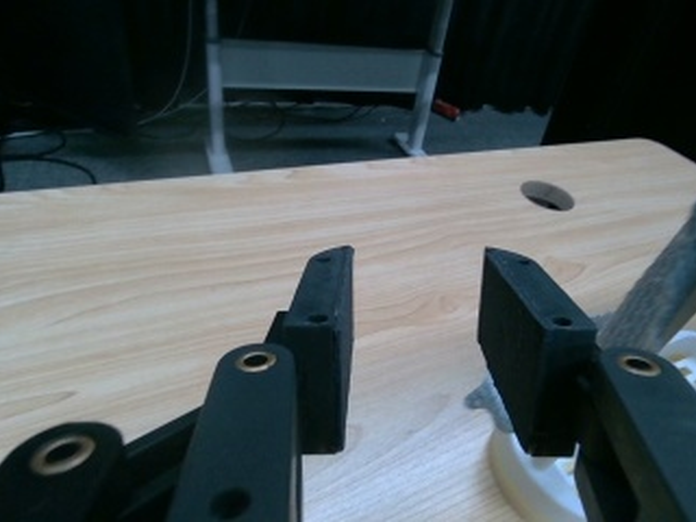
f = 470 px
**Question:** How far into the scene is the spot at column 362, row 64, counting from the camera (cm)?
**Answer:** 156.7 cm.

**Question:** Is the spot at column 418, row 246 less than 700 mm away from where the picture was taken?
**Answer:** Yes.

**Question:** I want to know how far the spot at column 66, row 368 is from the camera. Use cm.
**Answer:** 22.9 cm.

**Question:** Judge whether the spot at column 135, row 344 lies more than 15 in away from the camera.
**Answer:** No.

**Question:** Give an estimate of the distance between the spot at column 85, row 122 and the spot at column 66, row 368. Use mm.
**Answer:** 1424 mm.

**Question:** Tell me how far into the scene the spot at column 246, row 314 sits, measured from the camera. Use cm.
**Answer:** 26.9 cm.

